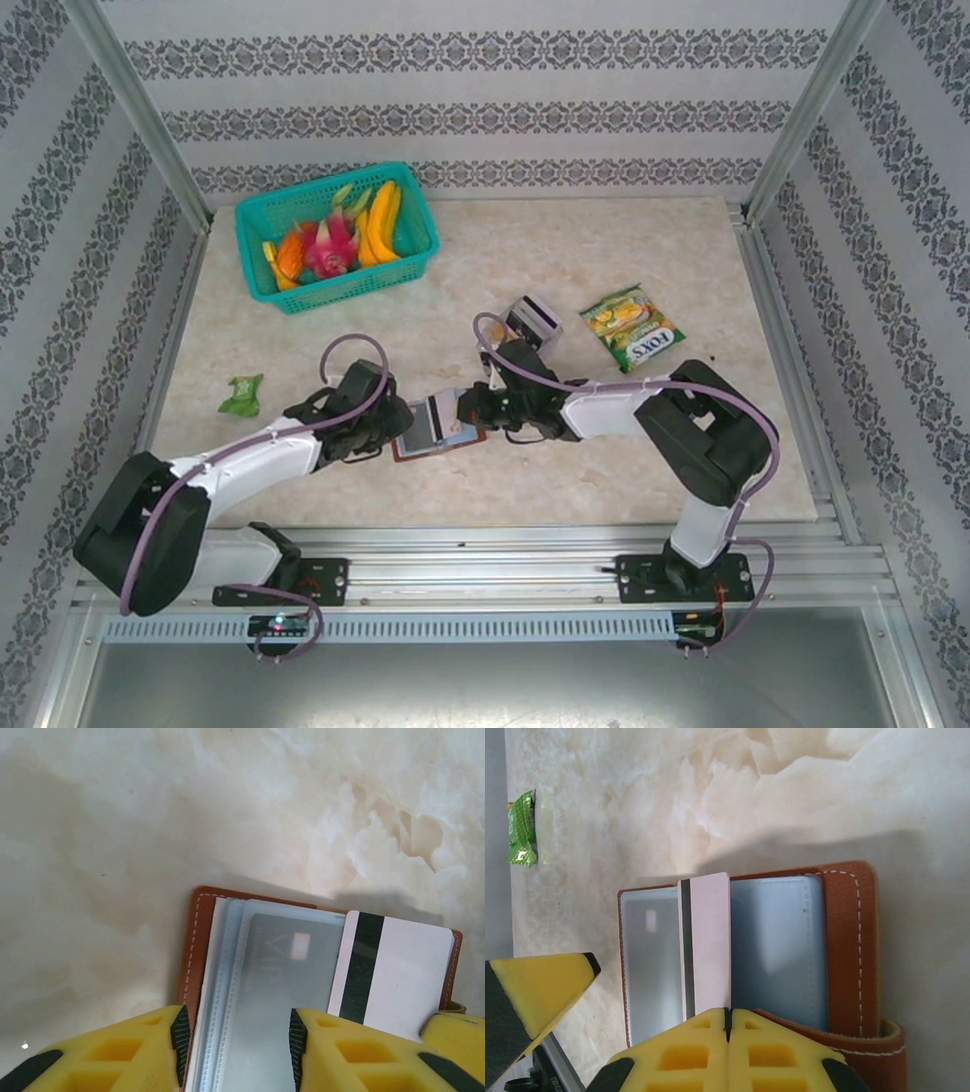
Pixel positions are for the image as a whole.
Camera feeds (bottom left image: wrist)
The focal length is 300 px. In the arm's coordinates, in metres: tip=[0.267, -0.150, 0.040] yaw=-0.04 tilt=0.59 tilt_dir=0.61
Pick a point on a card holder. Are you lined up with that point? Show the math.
Card holder: pixel (198, 955)
Going straight down, the gripper lands at: (210, 994)
Error right in the image ≈ -0.005 m
Error up in the image ≈ 0.016 m
Image right, in the arm's axes = (cos(yaw), sin(yaw)) = (cos(-0.04), sin(-0.04)) = (0.999, -0.040)
Image up, in the arm's axes = (-sin(yaw), cos(yaw)) = (0.040, 0.999)
Move = error right × image right + error up × image up = -0.005 × (0.999, -0.040) + 0.016 × (0.040, 0.999) = (-0.004, 0.016) m
Goal = tip + move = (0.267, -0.150) + (-0.004, 0.016) = (0.263, -0.134) m
Length of the move = √((-0.004)² + 0.016²) = 0.016 m
Lined up (within 0.02 m)? 0.016 < 0.02, so yes
